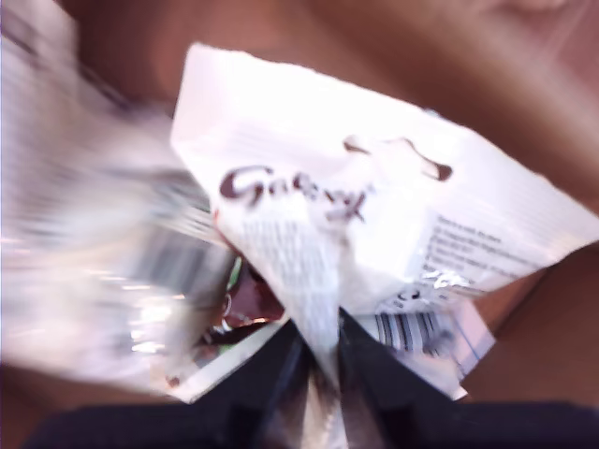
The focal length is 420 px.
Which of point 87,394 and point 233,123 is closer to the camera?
point 233,123

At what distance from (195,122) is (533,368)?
17.5 centimetres

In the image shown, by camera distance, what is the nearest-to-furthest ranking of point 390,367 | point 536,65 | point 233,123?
point 390,367
point 233,123
point 536,65

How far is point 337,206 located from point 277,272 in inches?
1.11

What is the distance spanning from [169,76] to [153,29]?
17 millimetres

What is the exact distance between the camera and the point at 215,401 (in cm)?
7.8

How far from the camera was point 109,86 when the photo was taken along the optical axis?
0.160 meters

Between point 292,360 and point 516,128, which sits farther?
point 516,128

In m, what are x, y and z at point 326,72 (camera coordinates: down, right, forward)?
(-0.060, 0.008, 0.163)

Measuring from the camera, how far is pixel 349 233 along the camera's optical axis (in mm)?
130

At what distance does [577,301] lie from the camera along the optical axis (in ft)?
0.611

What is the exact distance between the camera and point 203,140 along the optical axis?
12.7 cm

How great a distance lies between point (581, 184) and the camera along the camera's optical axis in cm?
17.9

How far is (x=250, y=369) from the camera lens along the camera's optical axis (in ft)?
0.305

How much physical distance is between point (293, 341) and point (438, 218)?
0.066 m

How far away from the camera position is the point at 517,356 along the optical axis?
7.48 inches

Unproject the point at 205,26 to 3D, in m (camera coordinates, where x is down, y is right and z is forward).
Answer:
(-0.076, -0.037, 0.158)
